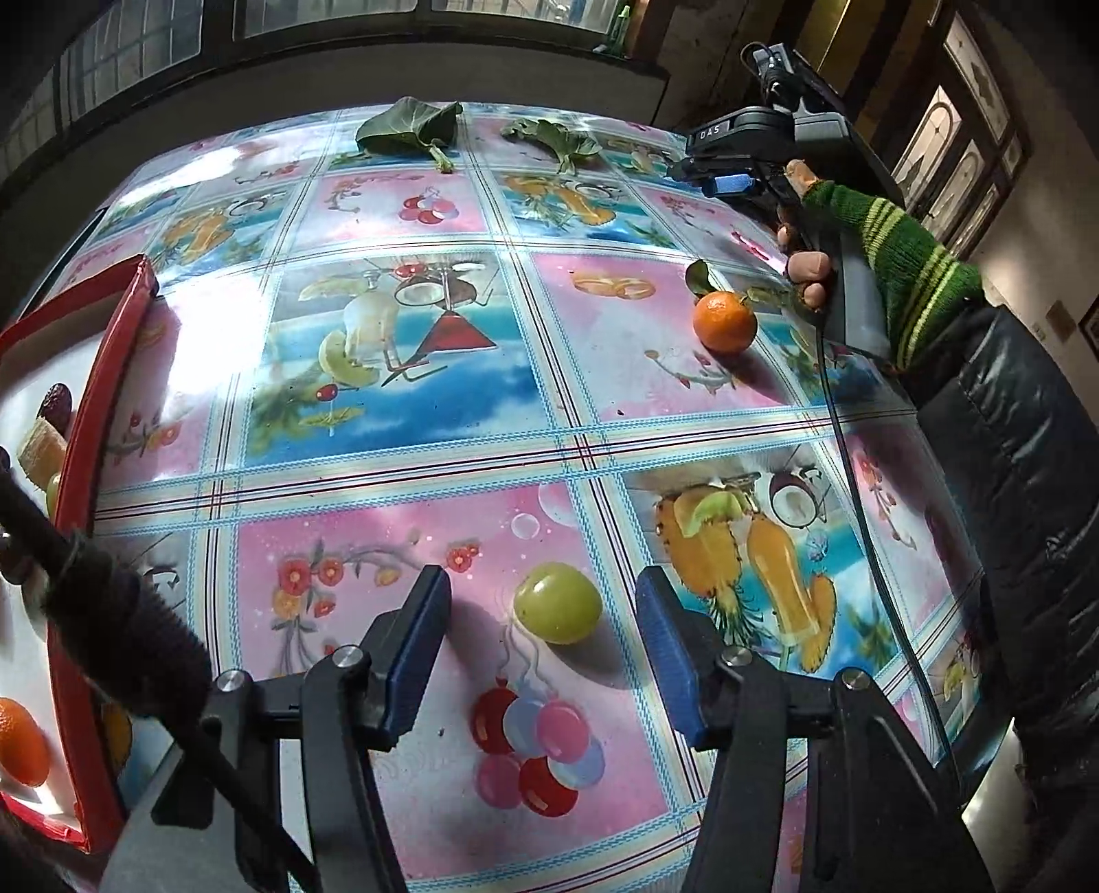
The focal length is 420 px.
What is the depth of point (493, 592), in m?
0.131
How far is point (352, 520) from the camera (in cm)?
13.3
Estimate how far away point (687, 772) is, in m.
0.107
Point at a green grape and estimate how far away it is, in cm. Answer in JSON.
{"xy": [558, 602], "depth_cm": 11.0}
